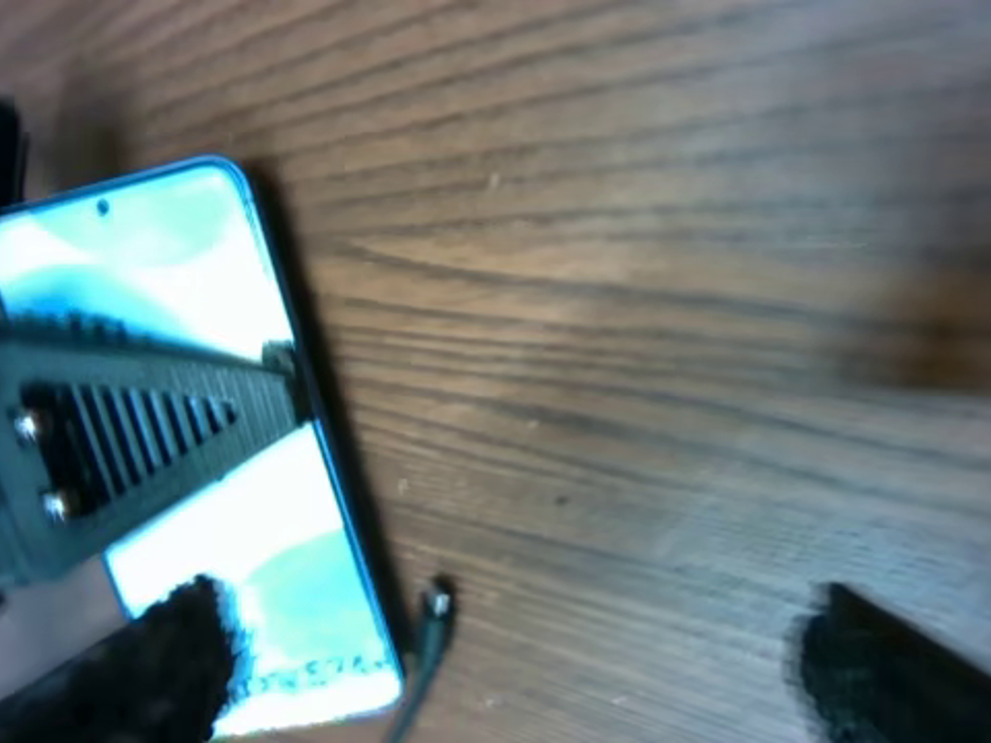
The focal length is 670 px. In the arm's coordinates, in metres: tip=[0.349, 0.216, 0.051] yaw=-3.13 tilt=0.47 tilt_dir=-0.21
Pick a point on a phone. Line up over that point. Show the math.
Phone: at (141, 250)
Spot straight below the gripper: (662, 448)
Gap right in the picture ≈ -0.130 m
Gap up in the picture ≈ 0.038 m
Picture right, in the arm's axes = (cos(yaw), sin(yaw)) = (cos(-3.13), sin(-3.13)) = (-1.000, -0.012)
Picture up, in the arm's axes = (-sin(yaw), cos(yaw)) = (0.012, -1.000)
Move = gap right × picture right + gap up × picture up = -0.130 × (-1.000, -0.012) + 0.038 × (0.012, -1.000) = (0.130, -0.036) m
Target = tip + move = (0.349, 0.216) + (0.130, -0.036) = (0.479, 0.180) m
Distance to move = √(0.130² + (-0.036)²) = 0.135 m
Lined up already (within 0.02 m)? 0.135 ≥ 0.02, so no
